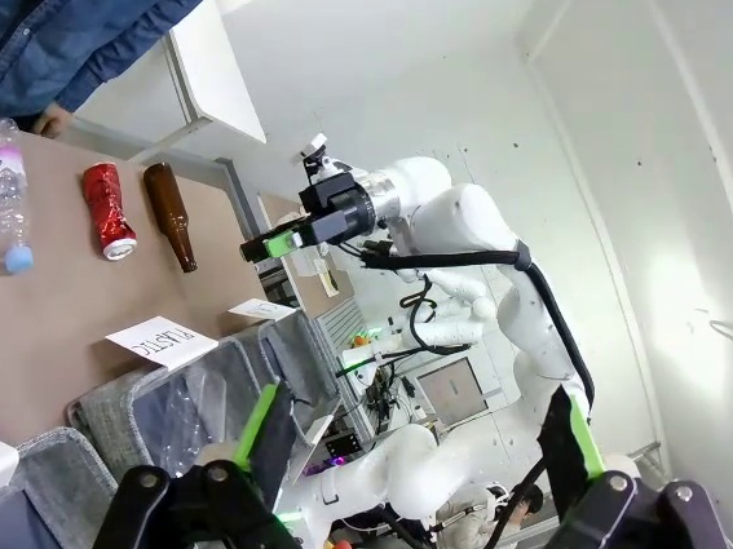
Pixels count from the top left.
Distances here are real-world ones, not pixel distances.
How far is point 411,469 located from point 321,305? 55.7 inches
What's the z-distance of point 565,87 from the camera? 114.9 inches
How far off is point 235,532 from whoever took this picture? 3.5 inches
Straight-line distance, point 235,532 to point 688,290? 116.8 inches
Depth reading at point 411,469? 33.4 inches
checking depth order, point 175,51 or point 688,290 nearer the camera? Point 175,51
